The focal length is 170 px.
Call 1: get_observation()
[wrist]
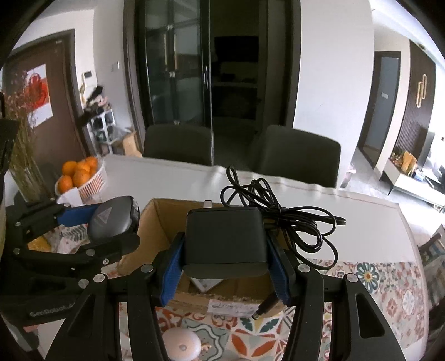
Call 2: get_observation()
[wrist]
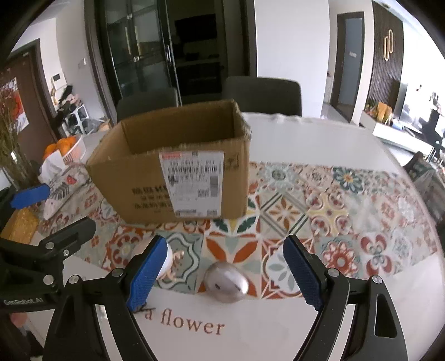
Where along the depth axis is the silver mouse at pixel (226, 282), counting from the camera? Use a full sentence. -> Along the camera's viewing axis, the silver mouse at pixel (226, 282) is 7.7 inches out.
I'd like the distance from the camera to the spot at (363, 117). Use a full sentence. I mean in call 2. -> From where the picture was taken, the spot at (363, 117) is about 68.1 inches away.
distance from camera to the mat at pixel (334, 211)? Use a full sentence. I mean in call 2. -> Along the camera's viewing axis, the mat at pixel (334, 211) is 11.3 inches out.
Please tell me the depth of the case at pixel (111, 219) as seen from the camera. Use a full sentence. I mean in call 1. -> Relative to the camera, the case at pixel (111, 219) sits at a depth of 4.8 inches.
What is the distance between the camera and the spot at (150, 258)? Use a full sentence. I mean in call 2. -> From the lens, the spot at (150, 258) is about 3.4 inches away.
